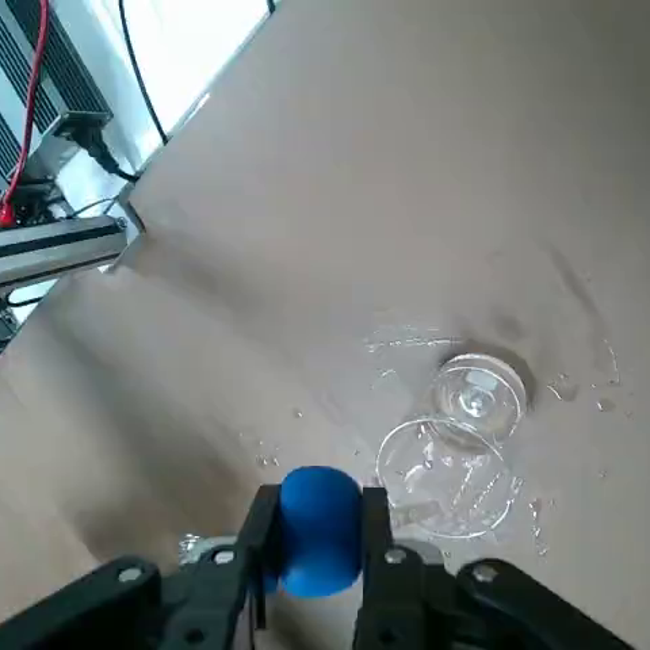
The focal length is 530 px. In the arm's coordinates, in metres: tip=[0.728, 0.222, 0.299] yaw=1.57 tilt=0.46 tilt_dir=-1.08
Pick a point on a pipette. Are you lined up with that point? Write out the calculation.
Pipette: pixel (321, 532)
Spot straight below the gripper: (493, 285)
Error right in the picture ~ 0.009 m (as if seen from straight overhead; perspective puts the point's pixel left of the landing spot)
Error up in the picture ~ 0.011 m (as if seen from straight overhead; perspective puts the point's pixel below the landing spot)
Picture right, in the arm's axes = (cos(yaw), sin(yaw)) = (cos(1.57), sin(1.57)) = (0.001, 1.000)
Picture up, in the arm's axes = (-sin(yaw), cos(yaw)) = (-1.000, 0.001)
Move = error right * picture right + error up * picture up = 0.009 * (0.001, 1.000) + 0.011 * (-1.000, 0.001) = (-0.011, 0.009) m
New position = tip + move = (0.728, 0.222) + (-0.011, 0.009) = (0.717, 0.231) m
Distance to move = sqrt((-0.011)**2 + 0.009**2) = 0.014 m
Lined up (within 0.02 m)? 0.014 < 0.02, so yes
